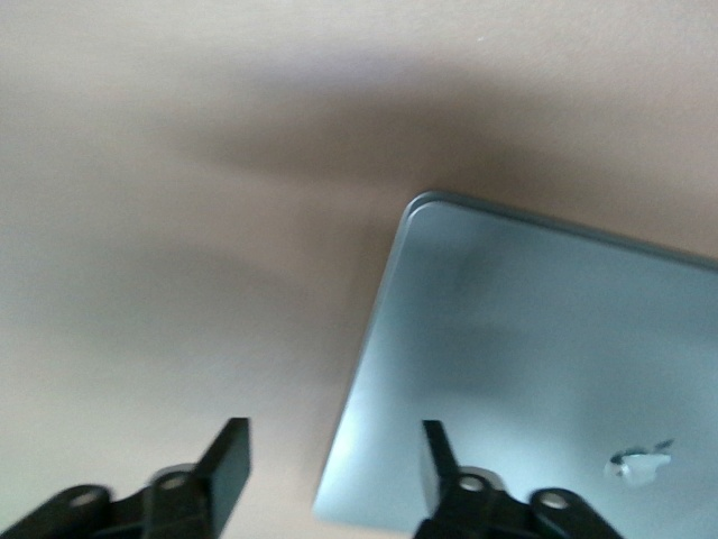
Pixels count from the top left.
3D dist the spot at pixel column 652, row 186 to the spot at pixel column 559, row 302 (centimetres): 5.4
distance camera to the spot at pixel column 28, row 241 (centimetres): 17.5
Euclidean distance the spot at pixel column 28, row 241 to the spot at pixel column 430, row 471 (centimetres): 17.8
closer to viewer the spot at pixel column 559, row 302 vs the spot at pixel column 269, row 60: spot at pixel column 269, row 60
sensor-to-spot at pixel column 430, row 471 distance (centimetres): 12.5
